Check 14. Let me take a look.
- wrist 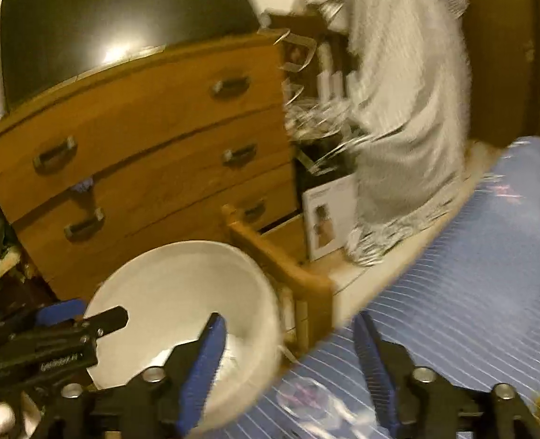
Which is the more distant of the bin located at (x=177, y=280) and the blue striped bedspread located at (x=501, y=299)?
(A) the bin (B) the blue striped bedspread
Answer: (A) the bin
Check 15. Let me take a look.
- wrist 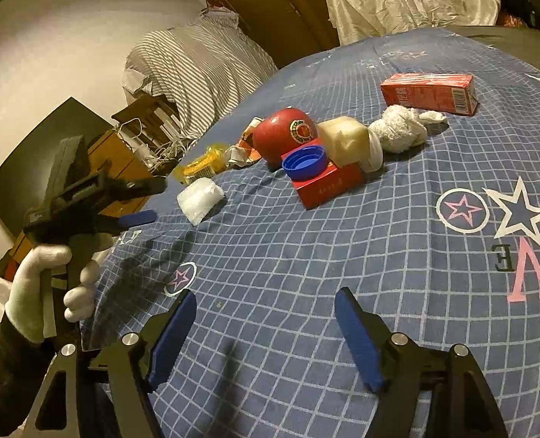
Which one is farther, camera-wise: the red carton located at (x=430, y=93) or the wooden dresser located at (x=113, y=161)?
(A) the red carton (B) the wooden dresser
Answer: (B) the wooden dresser
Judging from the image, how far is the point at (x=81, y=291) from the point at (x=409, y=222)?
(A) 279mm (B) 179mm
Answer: (A) 279mm
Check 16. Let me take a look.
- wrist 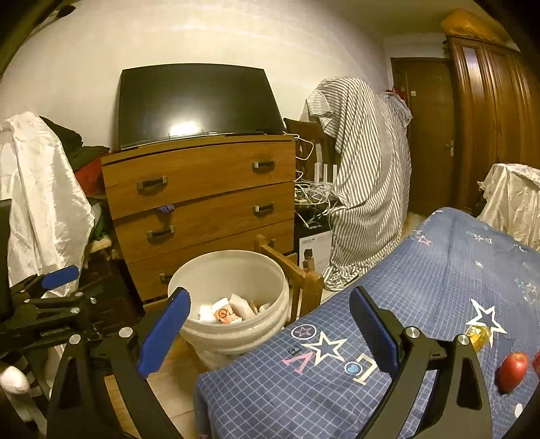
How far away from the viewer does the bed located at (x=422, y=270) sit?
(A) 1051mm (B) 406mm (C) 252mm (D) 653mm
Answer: (B) 406mm
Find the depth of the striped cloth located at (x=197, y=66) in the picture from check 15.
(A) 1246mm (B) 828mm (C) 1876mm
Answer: (A) 1246mm
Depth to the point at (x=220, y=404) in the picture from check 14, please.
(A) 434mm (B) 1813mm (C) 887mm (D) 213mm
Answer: (D) 213mm
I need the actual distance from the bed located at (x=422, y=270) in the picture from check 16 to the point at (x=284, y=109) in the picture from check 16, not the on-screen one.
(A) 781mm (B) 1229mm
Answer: (B) 1229mm
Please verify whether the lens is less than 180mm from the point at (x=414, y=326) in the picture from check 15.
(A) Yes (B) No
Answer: (A) Yes
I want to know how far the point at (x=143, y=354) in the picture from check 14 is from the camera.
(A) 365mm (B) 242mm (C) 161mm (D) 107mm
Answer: (A) 365mm
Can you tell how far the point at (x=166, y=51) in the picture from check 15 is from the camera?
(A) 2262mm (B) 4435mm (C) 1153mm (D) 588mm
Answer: (C) 1153mm
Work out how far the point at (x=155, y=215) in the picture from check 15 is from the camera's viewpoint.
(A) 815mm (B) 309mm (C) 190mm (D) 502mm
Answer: (B) 309mm
